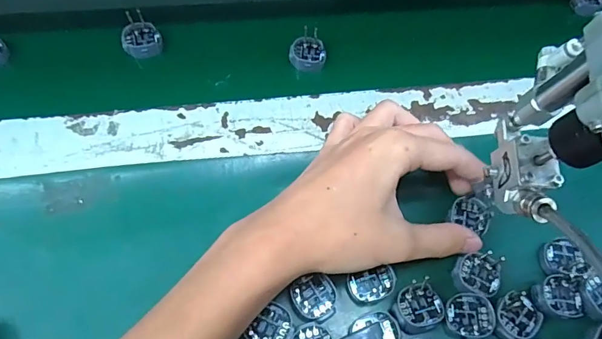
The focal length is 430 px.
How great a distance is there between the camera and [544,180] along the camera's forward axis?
0.186m

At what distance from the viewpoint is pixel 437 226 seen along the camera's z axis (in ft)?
0.804

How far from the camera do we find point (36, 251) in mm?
267

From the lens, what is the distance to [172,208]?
28.1cm

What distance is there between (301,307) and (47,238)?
0.520 ft

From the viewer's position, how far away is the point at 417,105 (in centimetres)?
32.2

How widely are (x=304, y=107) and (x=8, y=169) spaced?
0.199 m

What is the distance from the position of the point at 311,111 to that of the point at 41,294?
20.3 cm

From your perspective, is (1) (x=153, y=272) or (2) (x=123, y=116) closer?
(1) (x=153, y=272)

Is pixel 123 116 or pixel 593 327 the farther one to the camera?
pixel 123 116

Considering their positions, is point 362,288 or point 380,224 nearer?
point 380,224

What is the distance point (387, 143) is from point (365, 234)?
5.1 cm

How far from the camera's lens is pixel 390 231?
8.90 inches

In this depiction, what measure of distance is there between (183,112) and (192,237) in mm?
94

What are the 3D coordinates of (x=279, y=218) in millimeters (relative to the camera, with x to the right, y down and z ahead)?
(-11, 25, 221)

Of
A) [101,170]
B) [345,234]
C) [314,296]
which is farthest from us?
[101,170]

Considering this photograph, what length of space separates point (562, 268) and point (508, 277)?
3.7 cm

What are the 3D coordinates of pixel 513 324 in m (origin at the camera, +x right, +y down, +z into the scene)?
(0.125, 0.091, 0.243)

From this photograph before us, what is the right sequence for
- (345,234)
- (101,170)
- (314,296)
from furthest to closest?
(101,170)
(314,296)
(345,234)

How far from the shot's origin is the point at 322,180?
22.9 centimetres

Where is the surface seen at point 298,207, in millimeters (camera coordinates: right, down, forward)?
(-1, 20, 223)

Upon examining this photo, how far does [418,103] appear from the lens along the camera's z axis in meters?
0.324

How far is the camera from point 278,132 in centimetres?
30.9
